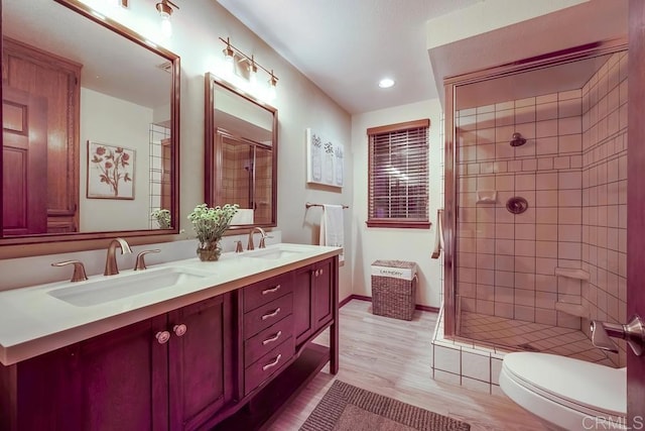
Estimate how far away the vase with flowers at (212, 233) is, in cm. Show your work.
Edge pixels: (205, 203), (205, 261)
Actual span ~ 29.8 cm
Apparent span = 261 - 203 = 58 px
Focal length ~ 270 px
Distance = focal length * actual span / apparent span = 270 * 29.8 / 58 = 138.7 cm
